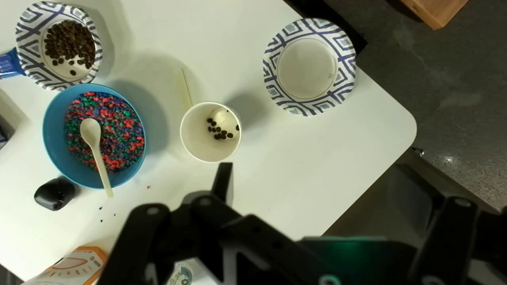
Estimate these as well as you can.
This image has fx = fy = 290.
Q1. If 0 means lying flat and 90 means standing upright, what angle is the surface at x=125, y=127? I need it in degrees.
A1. 9 deg

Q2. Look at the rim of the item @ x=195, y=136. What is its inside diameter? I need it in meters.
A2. 0.078 m

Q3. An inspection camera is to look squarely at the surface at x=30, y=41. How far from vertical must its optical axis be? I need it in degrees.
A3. 57 deg

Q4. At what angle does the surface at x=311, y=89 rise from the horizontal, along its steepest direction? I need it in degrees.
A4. 5 deg

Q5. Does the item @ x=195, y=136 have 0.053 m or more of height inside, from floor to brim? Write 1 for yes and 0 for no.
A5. 1

